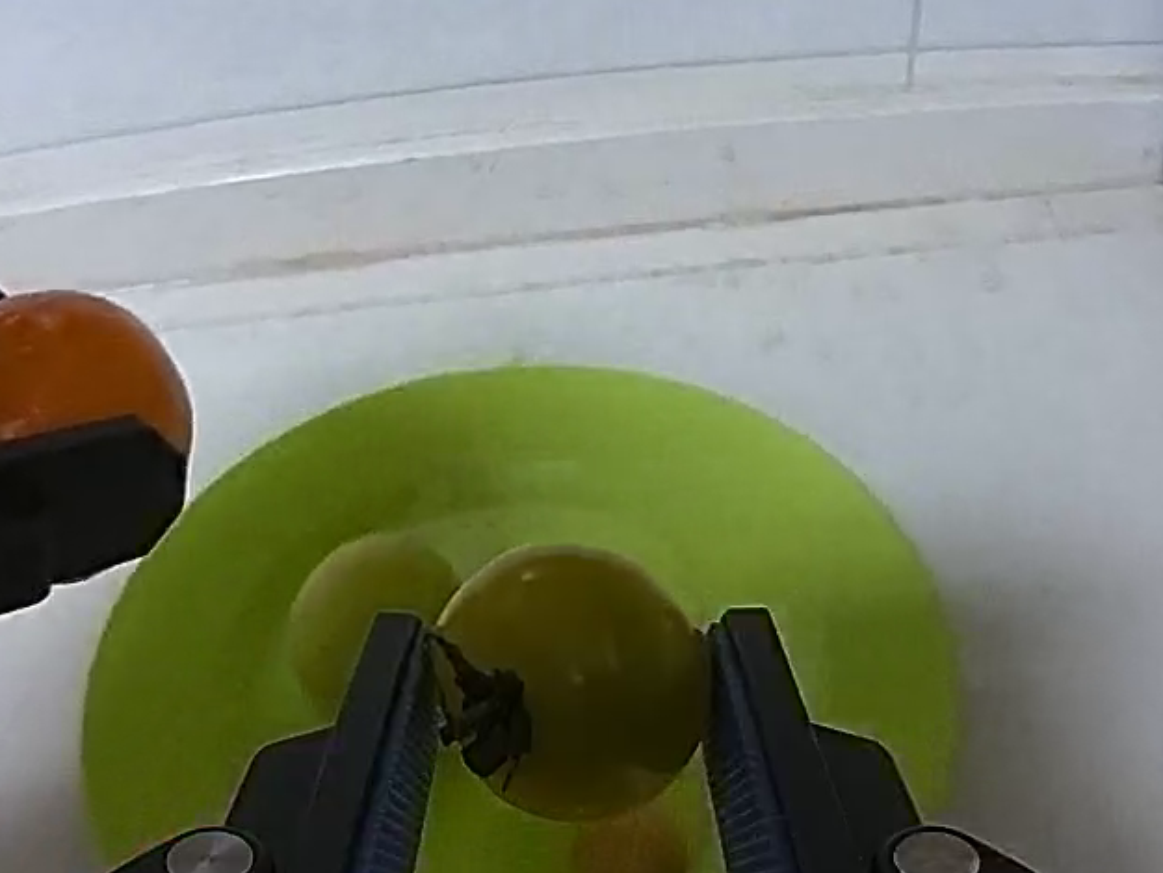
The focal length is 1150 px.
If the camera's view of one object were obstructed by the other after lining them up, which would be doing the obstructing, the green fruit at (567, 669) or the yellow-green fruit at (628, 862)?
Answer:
the green fruit
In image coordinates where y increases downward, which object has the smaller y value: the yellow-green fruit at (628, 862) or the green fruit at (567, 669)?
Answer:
the green fruit
